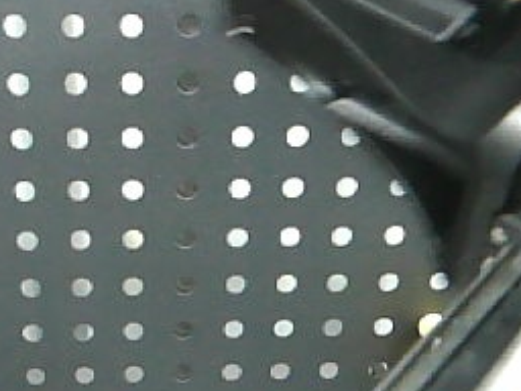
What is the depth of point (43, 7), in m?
0.271
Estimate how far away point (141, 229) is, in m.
0.300
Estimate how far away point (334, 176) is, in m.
0.292
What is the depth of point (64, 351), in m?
0.318
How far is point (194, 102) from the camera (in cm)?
28.3
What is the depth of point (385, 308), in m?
0.313
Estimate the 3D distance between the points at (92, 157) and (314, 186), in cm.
6.6
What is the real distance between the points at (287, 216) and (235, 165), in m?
0.023
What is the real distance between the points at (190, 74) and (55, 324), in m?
0.088
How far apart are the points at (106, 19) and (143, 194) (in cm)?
5.1
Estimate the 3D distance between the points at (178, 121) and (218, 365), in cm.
8.1
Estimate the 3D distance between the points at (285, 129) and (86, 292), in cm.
7.8
